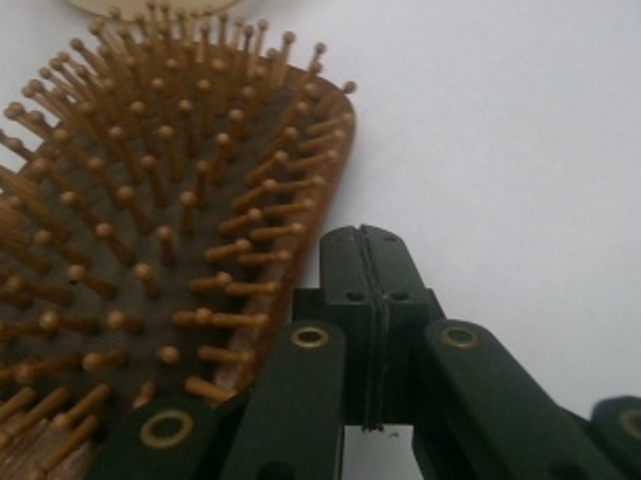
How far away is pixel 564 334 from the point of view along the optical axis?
120 millimetres

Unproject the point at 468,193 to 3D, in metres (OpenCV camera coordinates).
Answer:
(0.046, -0.015, 0.141)

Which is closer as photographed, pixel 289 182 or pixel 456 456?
pixel 456 456

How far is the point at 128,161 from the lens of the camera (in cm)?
9.8

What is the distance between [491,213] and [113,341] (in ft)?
0.357

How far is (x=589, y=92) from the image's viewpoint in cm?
16.4

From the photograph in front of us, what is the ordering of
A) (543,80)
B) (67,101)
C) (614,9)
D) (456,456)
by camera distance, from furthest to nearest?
1. (614,9)
2. (543,80)
3. (67,101)
4. (456,456)

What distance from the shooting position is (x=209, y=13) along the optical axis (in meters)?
0.168

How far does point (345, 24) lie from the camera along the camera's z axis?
0.577ft

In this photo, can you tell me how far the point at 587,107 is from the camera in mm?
160

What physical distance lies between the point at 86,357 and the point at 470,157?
12.3cm

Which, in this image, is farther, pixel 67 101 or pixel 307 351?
pixel 67 101

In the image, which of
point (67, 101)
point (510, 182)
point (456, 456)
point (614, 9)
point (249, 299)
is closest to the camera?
point (456, 456)

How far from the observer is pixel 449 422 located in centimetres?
6.1

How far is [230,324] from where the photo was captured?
81mm

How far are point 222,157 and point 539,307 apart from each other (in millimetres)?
92

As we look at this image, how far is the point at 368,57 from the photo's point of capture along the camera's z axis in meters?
0.168

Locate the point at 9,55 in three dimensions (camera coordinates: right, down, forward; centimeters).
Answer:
(-11.4, -6.8, 16.1)

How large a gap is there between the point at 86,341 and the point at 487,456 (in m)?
0.068

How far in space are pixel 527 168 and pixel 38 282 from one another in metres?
0.139

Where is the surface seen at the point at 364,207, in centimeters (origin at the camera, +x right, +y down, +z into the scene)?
(1.3, -1.0, 13.7)

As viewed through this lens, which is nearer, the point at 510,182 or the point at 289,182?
the point at 289,182

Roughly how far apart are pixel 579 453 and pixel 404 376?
0.104 ft
